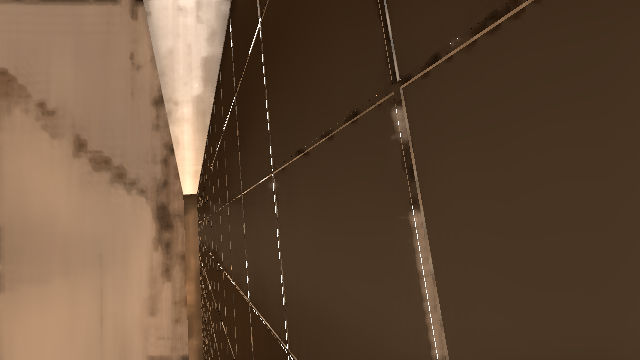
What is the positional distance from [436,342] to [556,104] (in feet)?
0.24

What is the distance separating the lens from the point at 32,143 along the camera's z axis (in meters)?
0.09

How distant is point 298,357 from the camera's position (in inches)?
7.04

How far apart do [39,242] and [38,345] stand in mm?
38

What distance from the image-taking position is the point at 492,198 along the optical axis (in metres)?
0.06

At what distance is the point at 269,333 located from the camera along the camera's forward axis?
246 millimetres

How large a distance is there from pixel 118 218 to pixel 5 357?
0.463ft

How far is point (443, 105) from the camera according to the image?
0.235 ft

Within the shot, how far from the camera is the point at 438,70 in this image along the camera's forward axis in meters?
0.07

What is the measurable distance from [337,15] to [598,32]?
0.10m

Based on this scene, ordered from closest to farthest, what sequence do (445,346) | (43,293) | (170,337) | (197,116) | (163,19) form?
(445,346) → (43,293) → (163,19) → (170,337) → (197,116)

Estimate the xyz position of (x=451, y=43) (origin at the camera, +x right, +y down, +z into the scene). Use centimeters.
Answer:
(3.8, -3.9, 6.9)

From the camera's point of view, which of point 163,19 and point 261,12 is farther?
point 163,19

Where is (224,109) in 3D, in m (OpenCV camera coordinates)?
(-0.191, -0.141, 0.481)

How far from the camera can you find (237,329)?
42.6 centimetres

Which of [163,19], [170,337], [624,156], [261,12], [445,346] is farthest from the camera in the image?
[170,337]

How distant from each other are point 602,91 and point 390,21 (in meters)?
0.07

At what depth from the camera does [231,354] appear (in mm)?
507

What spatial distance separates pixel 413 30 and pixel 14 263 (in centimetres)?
15.3

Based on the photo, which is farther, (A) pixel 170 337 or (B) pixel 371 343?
(A) pixel 170 337

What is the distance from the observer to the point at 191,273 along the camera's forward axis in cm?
229.8

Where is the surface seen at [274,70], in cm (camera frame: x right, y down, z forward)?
(-3.9, -9.4, 20.6)

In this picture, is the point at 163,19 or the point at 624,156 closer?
the point at 624,156
